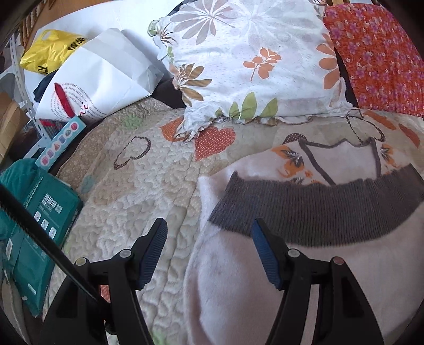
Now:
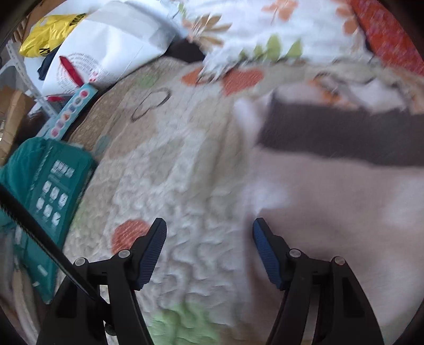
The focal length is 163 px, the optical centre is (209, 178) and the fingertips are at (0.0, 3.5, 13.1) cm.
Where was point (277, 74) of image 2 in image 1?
[249, 136]
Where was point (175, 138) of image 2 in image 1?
[149, 199]
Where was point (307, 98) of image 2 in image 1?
[268, 171]
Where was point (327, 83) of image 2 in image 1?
[293, 150]
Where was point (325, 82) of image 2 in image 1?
[291, 149]
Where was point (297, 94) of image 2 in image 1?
[259, 167]
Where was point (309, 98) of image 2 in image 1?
[269, 172]
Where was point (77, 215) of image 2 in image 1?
[65, 249]
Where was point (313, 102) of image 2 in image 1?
[273, 177]
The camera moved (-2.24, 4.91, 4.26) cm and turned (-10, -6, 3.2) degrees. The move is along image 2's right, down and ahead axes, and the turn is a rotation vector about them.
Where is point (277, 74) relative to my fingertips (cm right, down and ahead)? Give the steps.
Match in image 1: (249, 136)
Lens distortion: too large to triangulate
Depth by eye ≈ 21.9 cm
Right of the camera ≈ 11.6 cm
Down from the camera ≈ -17.5 cm
Offset = (right, down, depth) - fingertips = (11.6, -17.5, 21.9) - (0.0, 3.5, 13.1) = (11.6, -21.0, 8.8) cm
Between the fingers? no
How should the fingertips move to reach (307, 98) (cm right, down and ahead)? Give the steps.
Match in image 1: (268, 171)
Lens distortion: too large to triangulate
Depth by eye ≈ 15.5 cm
Right of the camera ≈ 11.9 cm
Down from the camera ≈ -9.7 cm
Offset = (right, down, depth) - fingertips = (11.9, -9.7, 15.5) - (0.0, 3.5, 13.1) = (11.9, -13.2, 2.4) cm
Between the fingers? no
